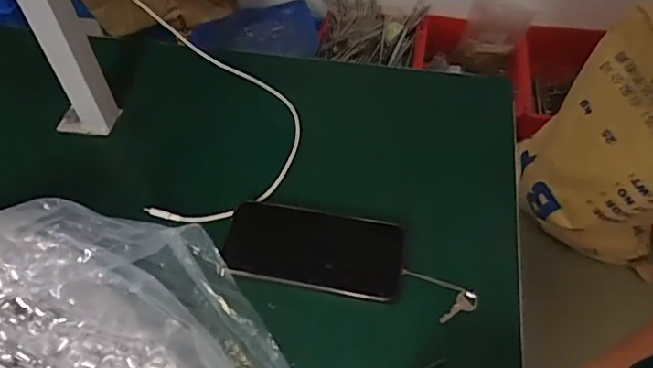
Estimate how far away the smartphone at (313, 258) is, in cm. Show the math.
Edges: (227, 234), (403, 267)
Actual span across the view ≈ 16.3 cm
Span in pixels = √((403 - 227)² + (267 - 234)²) = 179 px
Focal length ≈ 520 px
Distance = focal length × actual span / span in pixels = 520 × 16.3 / 179 = 47.4 cm
